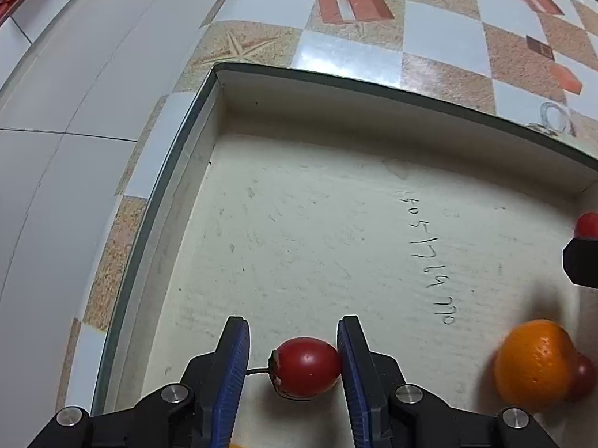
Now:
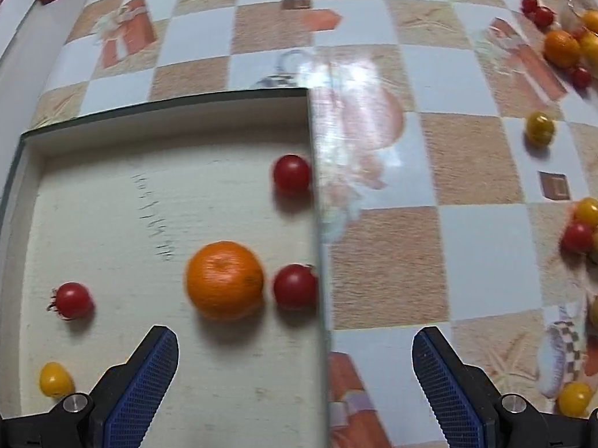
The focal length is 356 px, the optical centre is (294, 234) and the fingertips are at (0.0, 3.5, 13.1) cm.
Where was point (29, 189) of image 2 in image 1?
[203, 148]
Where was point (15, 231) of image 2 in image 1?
[177, 204]
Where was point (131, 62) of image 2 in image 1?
[363, 31]
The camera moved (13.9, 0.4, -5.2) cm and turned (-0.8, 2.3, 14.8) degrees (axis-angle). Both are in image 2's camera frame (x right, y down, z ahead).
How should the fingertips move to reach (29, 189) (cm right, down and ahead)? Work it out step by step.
In image 1: (203, 148)
Lens distortion: too large to triangulate
Depth ≈ 20.7 cm
Right of the camera ≈ -19.5 cm
Down from the camera ≈ -3.3 cm
From the fingertips = (right, down, depth) - fingertips = (-19.5, -3.3, 20.7) - (0.0, 3.5, 13.1) = (-19.5, -6.8, 7.6) cm
Would closing now pinch that exact spot? no
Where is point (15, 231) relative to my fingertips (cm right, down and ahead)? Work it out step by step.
In image 1: (177, 204)
Lens distortion: too large to triangulate
Depth ≈ 19.3 cm
Right of the camera ≈ -19.5 cm
Down from the camera ≈ -0.2 cm
From the fingertips = (right, down, depth) - fingertips = (-19.5, -0.2, 19.3) - (0.0, 3.5, 13.1) = (-19.5, -3.7, 6.2) cm
Would closing now pinch that exact spot? no
